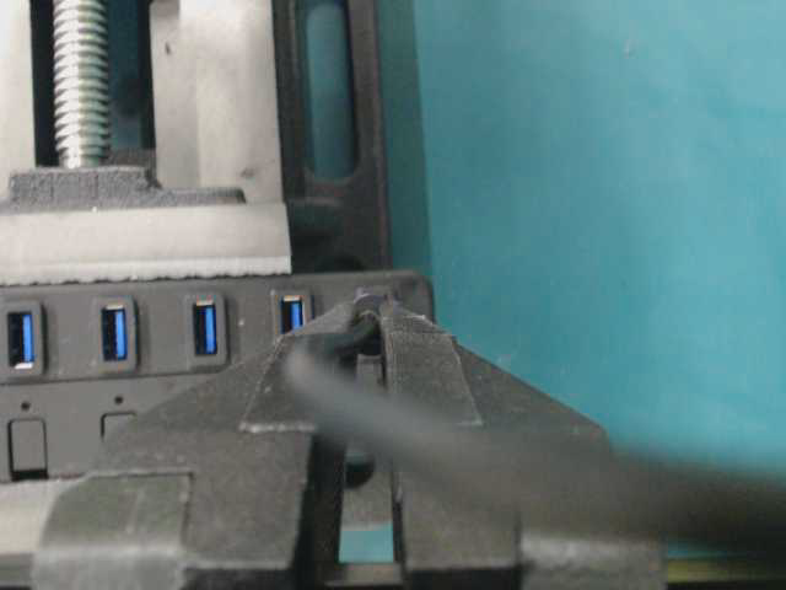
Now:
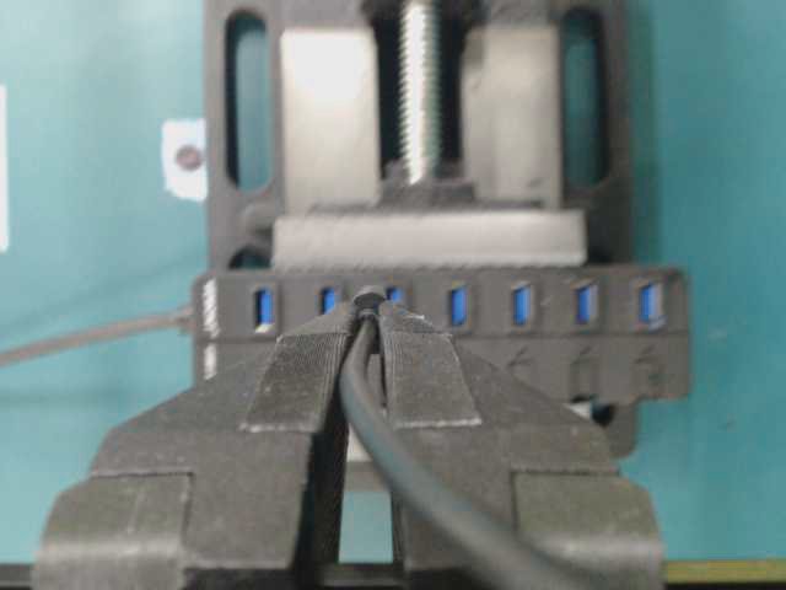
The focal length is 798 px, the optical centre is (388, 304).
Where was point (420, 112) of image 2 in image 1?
[77, 76]
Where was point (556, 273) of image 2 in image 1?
[260, 283]
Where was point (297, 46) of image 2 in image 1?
out of view
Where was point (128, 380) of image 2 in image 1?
out of view
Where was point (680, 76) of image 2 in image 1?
[446, 48]
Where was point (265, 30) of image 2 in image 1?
out of view
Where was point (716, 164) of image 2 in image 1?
[493, 152]
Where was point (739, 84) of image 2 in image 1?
[516, 57]
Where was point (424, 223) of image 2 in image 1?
[70, 220]
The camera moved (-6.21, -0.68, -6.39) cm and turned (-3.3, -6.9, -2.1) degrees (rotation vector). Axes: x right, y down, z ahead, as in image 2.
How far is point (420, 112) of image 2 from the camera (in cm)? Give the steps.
Same point in image 1: (77, 76)
Lens distortion: small
Corrected for the turn = (77, 76) rotated by (3.3, 6.9, 2.1) degrees = (188, 26)
Disparity in x = 188 - 420 = -232 px
Pixels from centre = 188 - 388 = -200 px
Depth = (focal length * move right - pixels from centre * move ahead) / disparity = (798 * (-6.21) - (-200) * (-6.39)) / (-232) = (-4955.58 - 1278) / (-232) = -6233.58 / (-232) = 26.9 cm
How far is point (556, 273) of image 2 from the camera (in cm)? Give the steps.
Same point in image 1: (260, 283)
Lens distortion: small
Corrected for the turn = (260, 283) rotated by (3.3, 6.9, 2.1) degrees = (359, 234)
Disparity in x = 359 - 556 = -197 px
Pixels from centre = 359 - 388 = -29 px
Depth = (focal length * move right - pixels from centre * move ahead) / disparity = (798 * (-6.21) - (-29) * (-6.39)) / (-197) = (-4955.58 - 185.31) / (-197) = -5140.89 / (-197) = 26.1 cm
